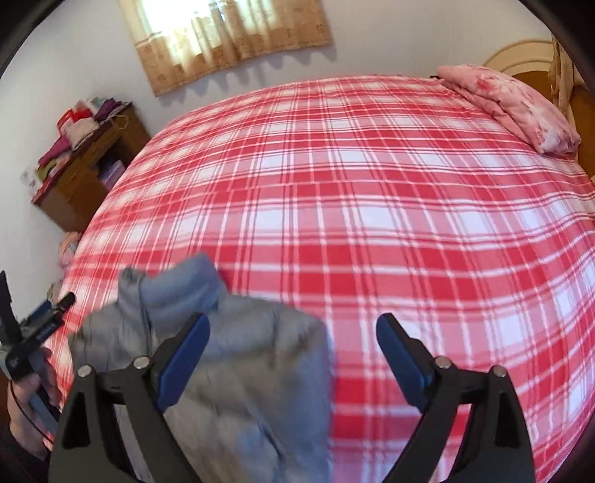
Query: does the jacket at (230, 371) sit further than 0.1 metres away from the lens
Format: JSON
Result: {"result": true}
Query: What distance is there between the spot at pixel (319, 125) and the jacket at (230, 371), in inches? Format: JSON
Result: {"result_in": 21.1}
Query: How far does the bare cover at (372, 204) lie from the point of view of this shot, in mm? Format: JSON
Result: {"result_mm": 315}
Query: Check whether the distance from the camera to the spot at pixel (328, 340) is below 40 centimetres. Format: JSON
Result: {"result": true}
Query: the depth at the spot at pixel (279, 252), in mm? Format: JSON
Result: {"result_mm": 307}
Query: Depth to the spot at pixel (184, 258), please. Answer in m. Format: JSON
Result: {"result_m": 0.347}
